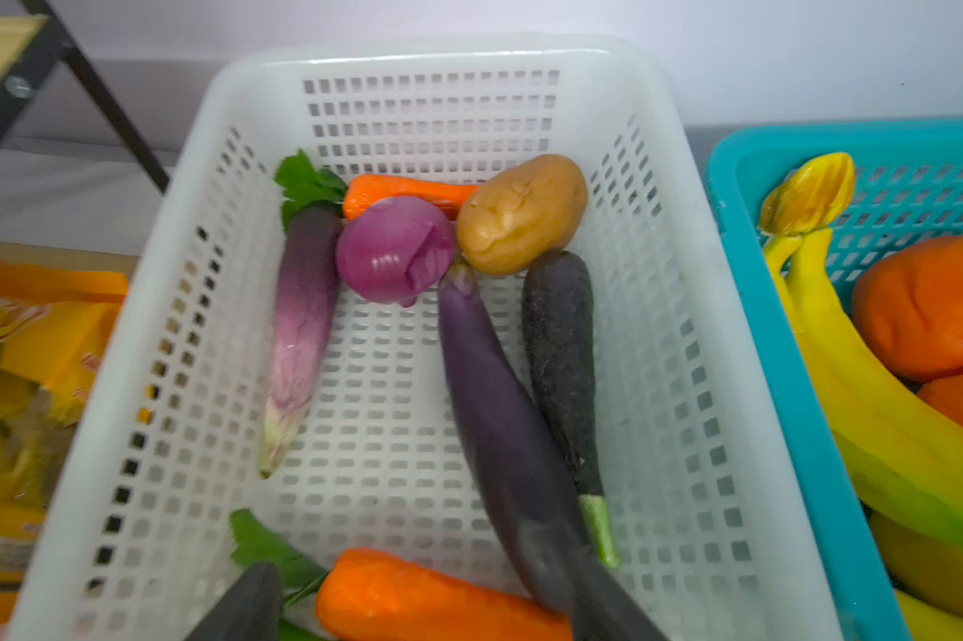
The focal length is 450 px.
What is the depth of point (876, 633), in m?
0.13
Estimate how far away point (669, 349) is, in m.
0.21
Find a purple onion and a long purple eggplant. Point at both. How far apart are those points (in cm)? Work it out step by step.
Purple onion: at (396, 247), depth ≈ 25.4 cm
Long purple eggplant: at (507, 443), depth ≈ 21.6 cm
Gap across the image ≈ 11.0 cm
Depth gap = 25.4 - 21.6 = 3.8 cm
Total distance = √(gap across the image² + depth gap²) = √(11.0² + 3.8²) = 11.6 cm
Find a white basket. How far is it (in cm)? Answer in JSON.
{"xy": [445, 111], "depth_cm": 29.6}
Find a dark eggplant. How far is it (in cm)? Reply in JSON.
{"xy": [556, 288], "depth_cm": 25.9}
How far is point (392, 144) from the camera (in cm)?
31.5
